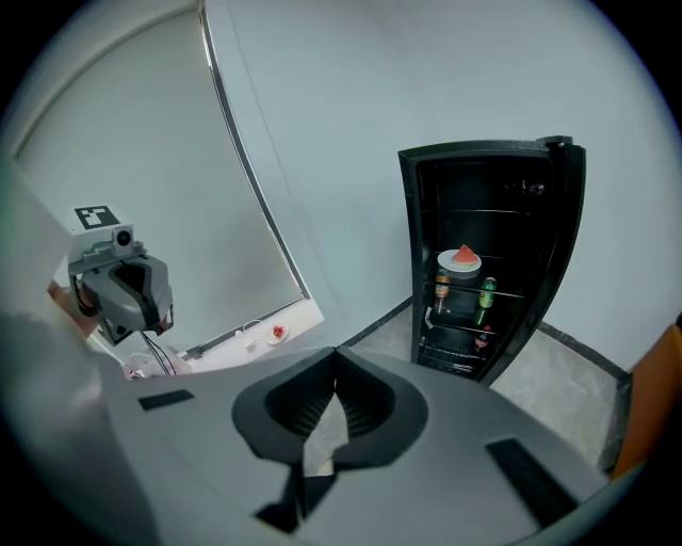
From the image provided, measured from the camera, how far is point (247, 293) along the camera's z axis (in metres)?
0.81

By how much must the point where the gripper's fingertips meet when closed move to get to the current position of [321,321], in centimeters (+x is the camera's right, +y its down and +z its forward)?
(-10.4, 22.6, 75.8)

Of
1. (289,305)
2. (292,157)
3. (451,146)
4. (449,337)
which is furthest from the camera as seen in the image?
(289,305)

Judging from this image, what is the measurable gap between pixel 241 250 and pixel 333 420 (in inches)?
41.09

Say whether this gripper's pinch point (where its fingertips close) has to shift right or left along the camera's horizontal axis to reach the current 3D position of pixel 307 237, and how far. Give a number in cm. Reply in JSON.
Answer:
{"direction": "left", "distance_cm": 14.6}

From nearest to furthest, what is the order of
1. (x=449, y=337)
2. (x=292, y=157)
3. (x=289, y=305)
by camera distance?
1. (x=292, y=157)
2. (x=449, y=337)
3. (x=289, y=305)

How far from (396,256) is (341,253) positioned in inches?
16.13

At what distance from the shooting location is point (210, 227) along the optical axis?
0.61 metres

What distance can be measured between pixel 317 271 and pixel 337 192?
38.9 cm

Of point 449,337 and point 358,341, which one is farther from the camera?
point 358,341

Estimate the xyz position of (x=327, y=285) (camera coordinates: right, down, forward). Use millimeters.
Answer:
(-72, 75, 840)

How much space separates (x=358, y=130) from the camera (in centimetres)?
63.7

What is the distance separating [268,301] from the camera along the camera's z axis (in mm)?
880

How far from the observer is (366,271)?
3.071 ft

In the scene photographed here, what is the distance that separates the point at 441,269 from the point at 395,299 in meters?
0.62

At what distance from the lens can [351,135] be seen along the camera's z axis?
0.63 meters

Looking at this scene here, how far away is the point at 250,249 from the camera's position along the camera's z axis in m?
0.73

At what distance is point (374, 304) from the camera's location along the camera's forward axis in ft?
3.48

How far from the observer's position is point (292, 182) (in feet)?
1.97

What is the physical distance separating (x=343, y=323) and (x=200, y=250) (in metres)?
0.88

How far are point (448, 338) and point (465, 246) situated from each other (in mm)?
502

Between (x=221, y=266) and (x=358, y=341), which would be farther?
(x=358, y=341)

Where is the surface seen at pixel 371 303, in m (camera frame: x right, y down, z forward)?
(0.199, 0.215, 1.045)

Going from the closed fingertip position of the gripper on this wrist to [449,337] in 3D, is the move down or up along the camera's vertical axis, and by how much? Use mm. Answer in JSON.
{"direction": "down", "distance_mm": 288}

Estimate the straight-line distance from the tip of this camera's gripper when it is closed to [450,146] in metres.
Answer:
0.42

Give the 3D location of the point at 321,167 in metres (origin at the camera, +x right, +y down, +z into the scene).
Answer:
(-0.087, -0.449, 0.630)

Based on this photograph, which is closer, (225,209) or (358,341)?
(225,209)
